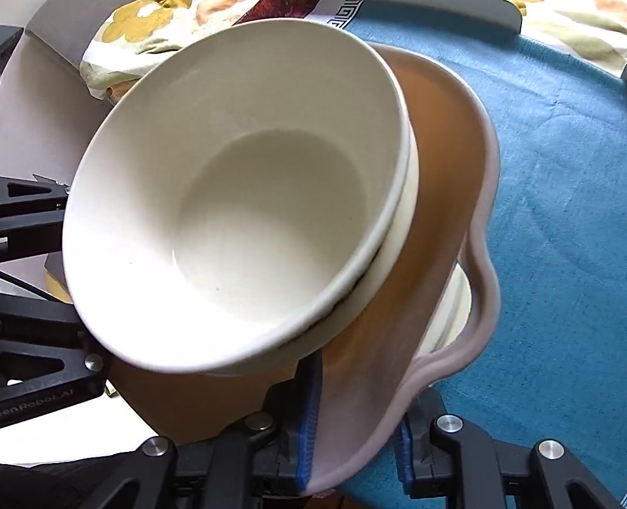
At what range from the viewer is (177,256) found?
0.445ft

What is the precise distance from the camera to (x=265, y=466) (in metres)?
0.069

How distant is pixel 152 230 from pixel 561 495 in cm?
15.8

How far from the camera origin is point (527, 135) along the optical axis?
0.198 metres

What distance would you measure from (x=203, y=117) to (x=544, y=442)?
0.167m

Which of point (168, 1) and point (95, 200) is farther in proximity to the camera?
point (168, 1)

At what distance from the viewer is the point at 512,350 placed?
16.3cm

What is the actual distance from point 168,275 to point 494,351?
170 mm

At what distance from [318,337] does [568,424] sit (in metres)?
0.171

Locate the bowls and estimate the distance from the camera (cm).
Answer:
(249, 203), 13.5 cm

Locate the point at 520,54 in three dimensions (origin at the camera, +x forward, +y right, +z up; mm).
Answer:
(217, 171, 176)

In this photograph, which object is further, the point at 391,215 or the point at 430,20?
the point at 430,20

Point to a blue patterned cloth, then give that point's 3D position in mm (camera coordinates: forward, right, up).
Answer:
(626, 225), at (154, 203, 23)

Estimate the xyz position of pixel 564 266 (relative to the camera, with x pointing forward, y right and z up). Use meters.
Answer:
(0.166, 0.150, -0.006)

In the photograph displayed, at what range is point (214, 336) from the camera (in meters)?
0.111

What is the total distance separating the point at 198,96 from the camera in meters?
0.130

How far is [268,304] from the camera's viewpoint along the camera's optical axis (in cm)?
11.9

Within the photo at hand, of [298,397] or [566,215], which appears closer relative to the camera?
[298,397]

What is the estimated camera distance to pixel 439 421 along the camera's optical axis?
75mm
